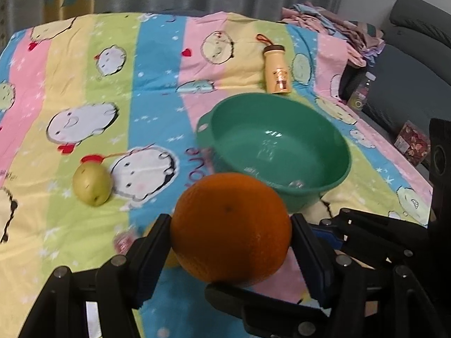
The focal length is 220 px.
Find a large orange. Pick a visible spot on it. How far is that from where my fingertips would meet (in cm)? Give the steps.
Where the fingertips would meet: at (233, 219), depth: about 13.1 cm
Large orange: at (229, 228), depth: about 9.1 cm
Forward = object depth - fingertip depth = 9.1 - 13.1 = -4.0 cm
Right of the fingertips: about -0.2 cm
Down from the fingertips: about -0.6 cm
Straight-line distance = sqrt(forward^2 + right^2 + down^2) = sqrt((-4.0)^2 + (-0.2)^2 + (-0.6)^2) = 4.0 cm
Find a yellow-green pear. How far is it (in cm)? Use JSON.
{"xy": [91, 184], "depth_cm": 21.3}
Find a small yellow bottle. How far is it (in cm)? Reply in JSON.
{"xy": [278, 69], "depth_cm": 53.0}
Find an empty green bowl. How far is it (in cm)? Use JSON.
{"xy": [303, 200], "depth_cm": 24.0}
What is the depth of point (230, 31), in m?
0.504
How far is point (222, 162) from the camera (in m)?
0.246
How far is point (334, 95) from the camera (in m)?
0.733
